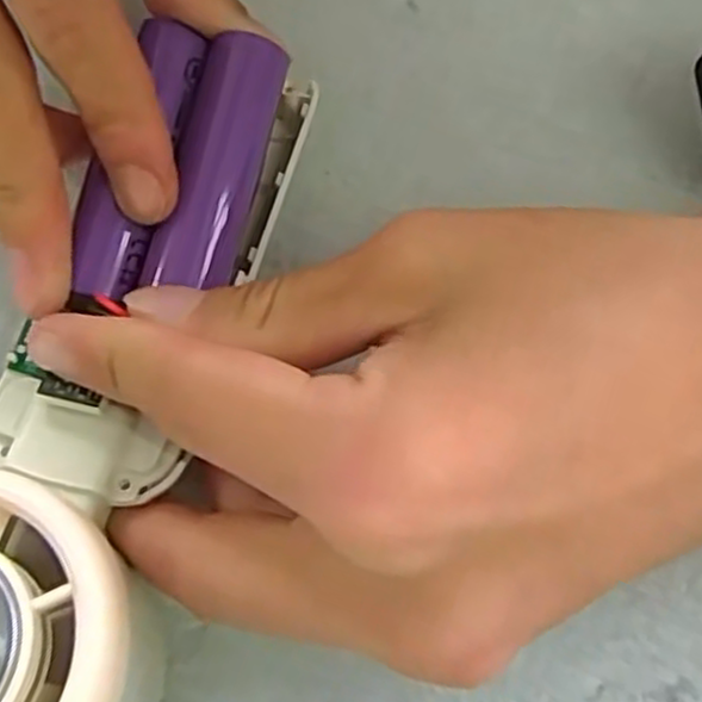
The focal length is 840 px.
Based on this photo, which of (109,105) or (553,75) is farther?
(553,75)

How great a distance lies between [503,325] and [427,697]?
9.3 cm

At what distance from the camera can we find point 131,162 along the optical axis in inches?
6.43

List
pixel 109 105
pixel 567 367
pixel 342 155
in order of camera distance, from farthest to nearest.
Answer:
pixel 342 155 > pixel 109 105 > pixel 567 367

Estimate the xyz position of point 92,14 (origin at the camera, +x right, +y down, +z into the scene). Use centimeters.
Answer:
(-4.7, -6.2, 14.9)

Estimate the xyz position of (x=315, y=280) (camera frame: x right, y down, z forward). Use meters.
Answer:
(-0.006, -0.013, 0.146)

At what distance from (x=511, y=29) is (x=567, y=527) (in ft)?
0.471

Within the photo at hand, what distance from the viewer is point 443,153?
0.675ft

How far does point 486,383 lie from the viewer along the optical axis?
0.117 meters

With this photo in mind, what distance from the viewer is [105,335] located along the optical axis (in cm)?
14.8

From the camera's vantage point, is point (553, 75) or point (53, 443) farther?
point (553, 75)

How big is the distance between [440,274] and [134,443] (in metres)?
0.070

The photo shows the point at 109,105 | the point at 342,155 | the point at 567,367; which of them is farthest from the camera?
the point at 342,155

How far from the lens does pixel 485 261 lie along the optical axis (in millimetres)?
130

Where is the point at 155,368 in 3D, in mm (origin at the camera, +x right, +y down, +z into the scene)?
(-32, 2, 140)

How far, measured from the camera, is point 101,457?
0.161 m

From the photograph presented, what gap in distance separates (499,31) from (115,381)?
135 mm

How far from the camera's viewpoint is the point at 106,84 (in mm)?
155

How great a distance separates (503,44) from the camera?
212mm

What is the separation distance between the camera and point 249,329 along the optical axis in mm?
148

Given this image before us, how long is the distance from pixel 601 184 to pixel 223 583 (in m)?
0.131

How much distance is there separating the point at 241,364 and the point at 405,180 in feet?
0.294
